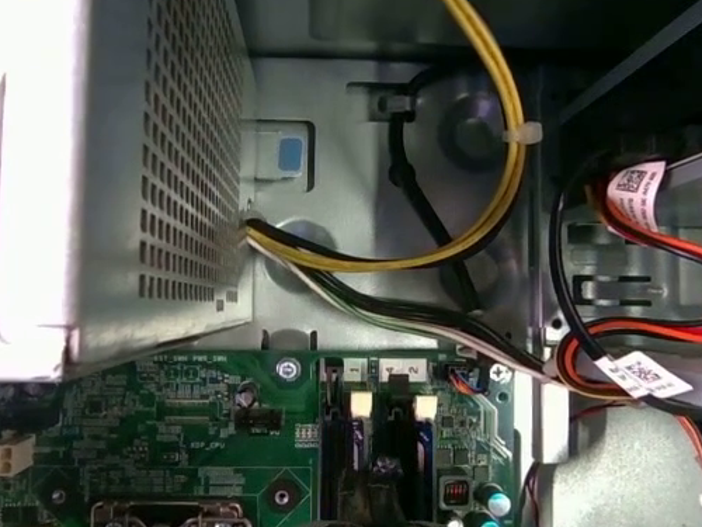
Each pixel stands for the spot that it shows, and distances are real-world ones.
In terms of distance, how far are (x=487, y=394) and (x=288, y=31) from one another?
141mm

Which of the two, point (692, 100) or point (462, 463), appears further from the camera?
point (462, 463)

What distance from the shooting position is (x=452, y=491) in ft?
0.61

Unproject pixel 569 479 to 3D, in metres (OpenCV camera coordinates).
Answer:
(0.082, 0.081, 0.208)

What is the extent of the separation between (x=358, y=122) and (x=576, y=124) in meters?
0.08

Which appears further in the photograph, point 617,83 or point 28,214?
point 617,83

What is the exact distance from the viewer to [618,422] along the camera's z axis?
212mm

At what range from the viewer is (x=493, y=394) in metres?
0.19

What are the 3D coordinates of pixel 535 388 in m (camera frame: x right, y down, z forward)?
(0.067, 0.045, 0.202)

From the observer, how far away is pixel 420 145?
210 millimetres

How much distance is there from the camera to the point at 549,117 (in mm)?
208

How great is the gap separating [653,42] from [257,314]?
5.74 inches

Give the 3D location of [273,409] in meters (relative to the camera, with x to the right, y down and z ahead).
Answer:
(-0.027, 0.050, 0.187)

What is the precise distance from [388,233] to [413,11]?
74mm

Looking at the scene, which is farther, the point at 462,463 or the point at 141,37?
the point at 462,463

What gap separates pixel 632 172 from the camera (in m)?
0.14

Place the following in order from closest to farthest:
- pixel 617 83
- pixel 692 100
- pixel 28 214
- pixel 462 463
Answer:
pixel 28 214
pixel 692 100
pixel 617 83
pixel 462 463

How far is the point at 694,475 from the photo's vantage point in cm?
21.5

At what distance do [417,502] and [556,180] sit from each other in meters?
0.12

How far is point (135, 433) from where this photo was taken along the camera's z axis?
185mm

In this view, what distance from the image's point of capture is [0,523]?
0.18 metres

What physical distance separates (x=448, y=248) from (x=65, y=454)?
0.14m

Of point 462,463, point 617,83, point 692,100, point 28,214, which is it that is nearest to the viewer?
point 28,214
